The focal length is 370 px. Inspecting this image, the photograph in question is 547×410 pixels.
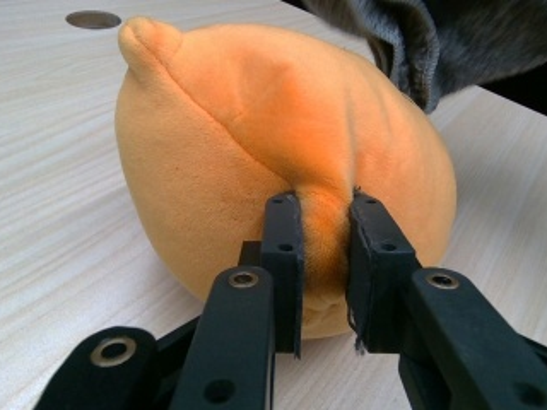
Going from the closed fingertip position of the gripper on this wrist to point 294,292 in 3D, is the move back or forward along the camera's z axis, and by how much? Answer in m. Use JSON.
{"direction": "back", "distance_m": 0.036}

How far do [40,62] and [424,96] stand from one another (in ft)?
0.955

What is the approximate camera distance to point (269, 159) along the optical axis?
9.9cm

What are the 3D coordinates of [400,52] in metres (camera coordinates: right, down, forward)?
(0.064, -0.077, 0.182)

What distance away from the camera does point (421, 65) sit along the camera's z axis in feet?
0.603

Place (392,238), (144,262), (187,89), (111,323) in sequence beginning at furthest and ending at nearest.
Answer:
(144,262), (111,323), (187,89), (392,238)

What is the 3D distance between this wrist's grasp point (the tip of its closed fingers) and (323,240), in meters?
0.021

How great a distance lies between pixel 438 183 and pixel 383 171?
0.113 feet

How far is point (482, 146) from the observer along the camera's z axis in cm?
30.6

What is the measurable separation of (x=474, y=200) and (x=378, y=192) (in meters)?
0.180

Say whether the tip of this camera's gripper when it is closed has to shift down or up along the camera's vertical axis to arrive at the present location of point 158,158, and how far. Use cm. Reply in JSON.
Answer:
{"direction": "up", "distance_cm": 2.0}

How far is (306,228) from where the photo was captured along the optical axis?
0.093m

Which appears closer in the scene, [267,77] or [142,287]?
[267,77]

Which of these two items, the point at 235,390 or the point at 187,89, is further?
the point at 187,89

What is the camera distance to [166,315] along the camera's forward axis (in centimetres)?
16.3

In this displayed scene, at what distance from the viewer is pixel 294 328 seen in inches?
3.12

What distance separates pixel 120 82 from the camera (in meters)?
0.295

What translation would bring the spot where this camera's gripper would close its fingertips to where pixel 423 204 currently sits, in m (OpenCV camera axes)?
(0.035, -0.008, 0.007)

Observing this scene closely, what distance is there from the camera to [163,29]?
10.0cm

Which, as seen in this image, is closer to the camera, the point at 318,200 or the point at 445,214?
the point at 318,200

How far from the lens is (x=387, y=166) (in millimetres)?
109

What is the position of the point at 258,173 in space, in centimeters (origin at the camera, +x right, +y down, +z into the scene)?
(-0.4, -0.8, 10.0)

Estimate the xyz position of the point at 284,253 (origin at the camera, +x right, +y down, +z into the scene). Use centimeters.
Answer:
(0.2, 1.0, 7.4)

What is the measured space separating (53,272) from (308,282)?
134 mm

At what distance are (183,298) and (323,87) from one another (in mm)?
117

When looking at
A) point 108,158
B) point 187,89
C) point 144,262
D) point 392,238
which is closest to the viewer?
point 392,238

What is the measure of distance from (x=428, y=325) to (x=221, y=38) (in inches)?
3.49
